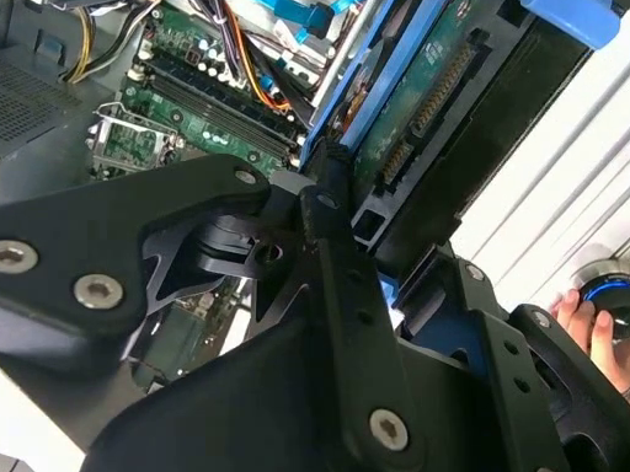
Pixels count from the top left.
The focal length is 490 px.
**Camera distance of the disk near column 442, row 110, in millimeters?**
115 mm.

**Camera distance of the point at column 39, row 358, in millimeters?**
65 mm.

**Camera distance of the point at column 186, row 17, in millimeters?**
390 mm.

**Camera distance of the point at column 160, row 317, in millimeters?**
460 mm.

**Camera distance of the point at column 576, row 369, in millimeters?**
102 mm.

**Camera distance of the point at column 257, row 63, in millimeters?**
353 mm.

